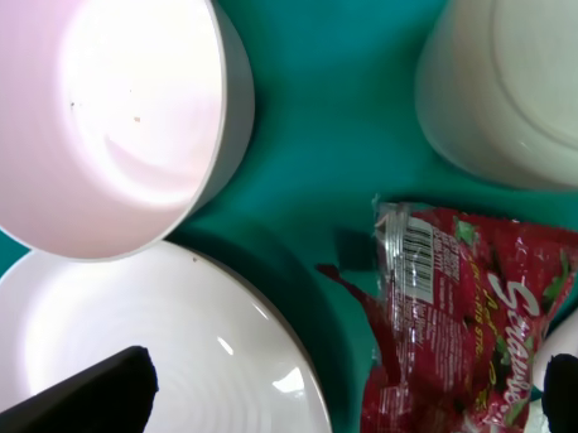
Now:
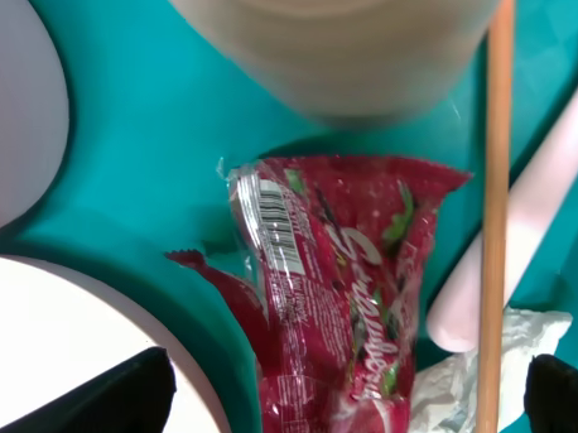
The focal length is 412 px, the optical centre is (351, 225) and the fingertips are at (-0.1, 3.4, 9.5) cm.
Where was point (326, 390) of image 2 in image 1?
[425, 407]
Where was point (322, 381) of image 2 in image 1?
[423, 398]
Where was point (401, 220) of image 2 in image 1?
[559, 282]
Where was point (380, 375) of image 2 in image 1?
[509, 407]
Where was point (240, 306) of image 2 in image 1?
[377, 324]
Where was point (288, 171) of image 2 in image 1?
[462, 223]
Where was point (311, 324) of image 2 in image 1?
[426, 346]
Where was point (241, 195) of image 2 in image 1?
[388, 226]
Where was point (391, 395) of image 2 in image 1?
[512, 425]
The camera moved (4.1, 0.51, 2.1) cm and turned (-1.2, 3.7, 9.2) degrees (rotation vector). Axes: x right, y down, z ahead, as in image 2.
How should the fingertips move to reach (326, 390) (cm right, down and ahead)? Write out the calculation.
In image 1: (425, 407)
Lens distortion: small
Corrected for the turn = (425, 407) rotated by (1.2, -3.7, -9.2) degrees = (424, 383)
Disparity in x = 424 − 326 = 98 px
Pixels from centre = 424 − 351 = 73 px
Depth = (focal length × move right − pixels from centre × move ahead) ÷ disparity = (412 × 4.1 − 73 × 2.1) ÷ 98 = (1689.2 − 153.3) ÷ 98 = 1535.9 ÷ 98 = 15.7 cm
Right of the camera = (x − centre x) × depth ÷ focal length = (326 − 351) × 15.7 ÷ 412 = -1.0 cm
Down from the camera = (y − centre y) × depth ÷ focal length = (390 − 225) × 15.7 ÷ 412 = 6.3 cm
Offset = (right, down, depth) − fingertips = (-1.0, 6.3, 15.7) − (-0.1, 3.4, 9.5) = (-0.9, 2.9, 6.2) cm
Between the fingers? no
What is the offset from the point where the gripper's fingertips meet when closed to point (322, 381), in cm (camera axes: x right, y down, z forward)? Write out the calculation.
In image 1: (423, 398)
Lens distortion: small
Corrected for the turn = (423, 398) rotated by (1.2, -3.7, -9.2) degrees = (421, 375)
Disparity in x = 421 − 322 = 99 px
Pixels from centre = 421 − 351 = 70 px
Depth = (focal length × move right − pixels from centre × move ahead) ÷ disparity = (412 × 4.1 − 70 × 2.1) ÷ 99 = (1689.2 − 147) ÷ 99 = 1542.2 ÷ 99 = 15.6 cm
Right of the camera = (x − centre x) × depth ÷ focal length = (322 − 351) × 15.6 ÷ 412 = -1.1 cm
Down from the camera = (y − centre y) × depth ÷ focal length = (381 − 225) × 15.6 ÷ 412 = 5.9 cm
Offset = (right, down, depth) − fingertips = (-1.1, 5.9, 15.6) − (-0.1, 3.4, 9.5) = (-1.0, 2.5, 6.1) cm
Between the fingers? no
